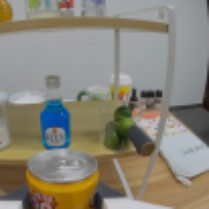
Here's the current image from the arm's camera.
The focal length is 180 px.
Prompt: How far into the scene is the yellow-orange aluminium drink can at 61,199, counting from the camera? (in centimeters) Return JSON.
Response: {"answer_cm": 9.2}

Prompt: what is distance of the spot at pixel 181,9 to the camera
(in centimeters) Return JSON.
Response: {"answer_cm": 208.9}

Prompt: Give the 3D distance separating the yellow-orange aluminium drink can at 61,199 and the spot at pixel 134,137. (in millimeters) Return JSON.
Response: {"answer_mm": 124}

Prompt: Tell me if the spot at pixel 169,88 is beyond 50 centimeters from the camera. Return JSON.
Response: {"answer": false}

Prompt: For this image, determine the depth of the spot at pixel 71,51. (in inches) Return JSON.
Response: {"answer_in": 75.3}

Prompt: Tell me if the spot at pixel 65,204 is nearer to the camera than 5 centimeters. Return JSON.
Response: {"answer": false}

